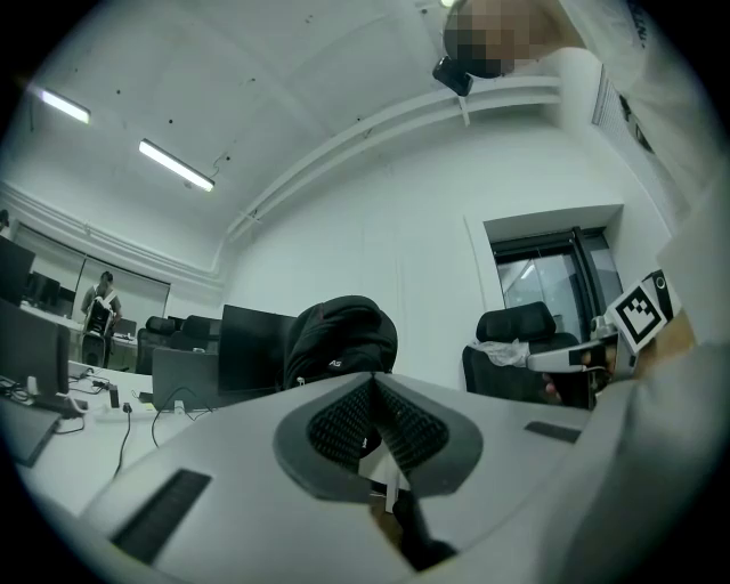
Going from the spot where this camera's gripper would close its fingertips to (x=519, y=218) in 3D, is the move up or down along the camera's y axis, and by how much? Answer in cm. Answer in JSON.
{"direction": "up", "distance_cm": 49.4}

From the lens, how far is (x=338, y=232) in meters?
1.524

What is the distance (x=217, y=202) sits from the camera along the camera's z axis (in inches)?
85.46

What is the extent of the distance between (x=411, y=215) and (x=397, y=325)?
80.0 centimetres

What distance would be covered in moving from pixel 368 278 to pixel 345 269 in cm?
24.8

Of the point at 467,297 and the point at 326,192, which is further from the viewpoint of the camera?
the point at 326,192

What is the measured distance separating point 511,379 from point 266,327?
1083 millimetres

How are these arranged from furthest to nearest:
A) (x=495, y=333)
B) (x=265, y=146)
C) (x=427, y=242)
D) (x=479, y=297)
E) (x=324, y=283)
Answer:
(x=265, y=146), (x=324, y=283), (x=427, y=242), (x=479, y=297), (x=495, y=333)

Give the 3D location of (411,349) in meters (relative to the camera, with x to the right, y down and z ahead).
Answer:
(0.253, 0.339, 0.949)

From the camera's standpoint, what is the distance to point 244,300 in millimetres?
2165

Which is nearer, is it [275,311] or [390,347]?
[390,347]

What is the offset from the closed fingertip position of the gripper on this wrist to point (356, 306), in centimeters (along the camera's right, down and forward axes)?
(-3.3, -1.8, 28.6)

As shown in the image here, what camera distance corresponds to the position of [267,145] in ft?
5.245

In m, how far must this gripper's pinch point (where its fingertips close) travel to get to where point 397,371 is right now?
0.957

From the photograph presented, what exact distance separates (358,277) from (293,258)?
3.077ft

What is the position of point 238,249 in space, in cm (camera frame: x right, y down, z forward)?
(-239.7, -78.3, 273.8)

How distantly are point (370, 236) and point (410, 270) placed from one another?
0.460 meters

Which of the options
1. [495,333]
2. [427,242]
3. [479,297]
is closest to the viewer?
[495,333]

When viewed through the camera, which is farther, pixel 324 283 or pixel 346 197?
pixel 346 197

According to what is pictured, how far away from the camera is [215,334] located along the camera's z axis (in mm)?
1001

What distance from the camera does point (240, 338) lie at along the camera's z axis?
23.19 inches

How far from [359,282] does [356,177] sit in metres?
1.219

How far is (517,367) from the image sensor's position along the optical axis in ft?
1.806

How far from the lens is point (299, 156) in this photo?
1.835 m

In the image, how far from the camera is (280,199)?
186.3 cm

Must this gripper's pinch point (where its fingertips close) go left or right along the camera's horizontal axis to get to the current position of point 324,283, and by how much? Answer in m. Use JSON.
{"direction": "left", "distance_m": 0.371}

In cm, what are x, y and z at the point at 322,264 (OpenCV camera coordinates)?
(-40.7, -24.4, 151.4)
